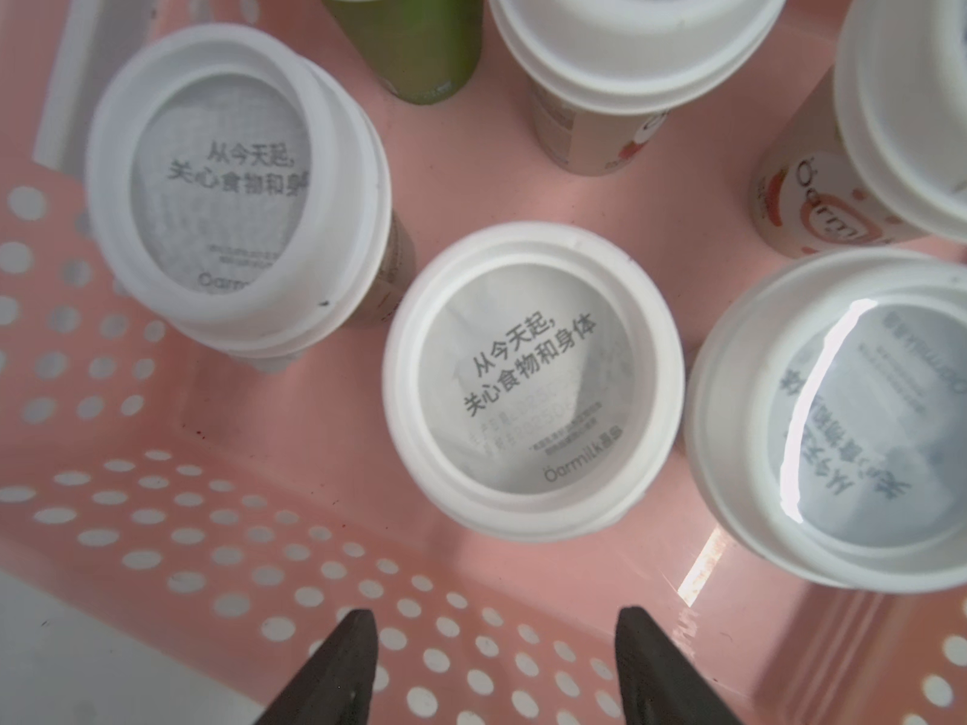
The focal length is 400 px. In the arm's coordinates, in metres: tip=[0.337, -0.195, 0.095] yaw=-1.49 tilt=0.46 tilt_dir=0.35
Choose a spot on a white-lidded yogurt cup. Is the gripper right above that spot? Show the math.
White-lidded yogurt cup: at (535, 353)
Going straight down, the gripper lands at: (473, 598)
Gap right in the image ≈ 0.016 m
Gap up in the image ≈ 0.057 m
Image right, in the arm's axes = (cos(yaw), sin(yaw)) = (cos(-1.49), sin(-1.49)) = (0.081, -0.997)
Image up, in the arm's axes = (-sin(yaw), cos(yaw)) = (0.997, 0.081)
Move = gap right × image right + gap up × image up = 0.016 × (0.081, -0.997) + 0.057 × (0.997, 0.081) = (0.058, -0.011) m
Goal = tip + move = (0.337, -0.195) + (0.058, -0.011) = (0.395, -0.206) m
Length of the move = √(0.058² + (-0.011)²) = 0.059 m
Lined up (within 0.02 m)? 0.059 ≥ 0.02, so no
